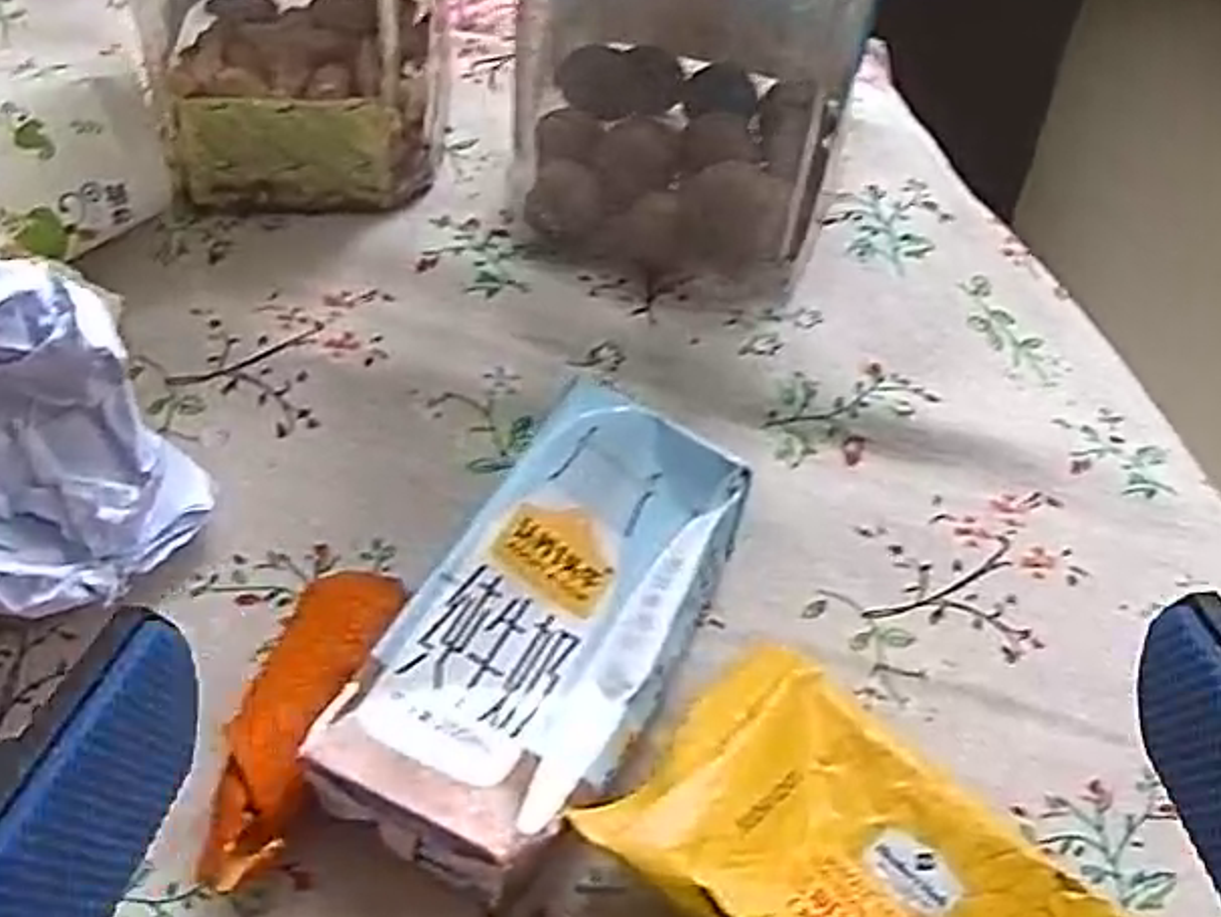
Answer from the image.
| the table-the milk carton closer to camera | milk carton |
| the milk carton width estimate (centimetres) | 6.0 |
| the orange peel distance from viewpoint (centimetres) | 24.9 |
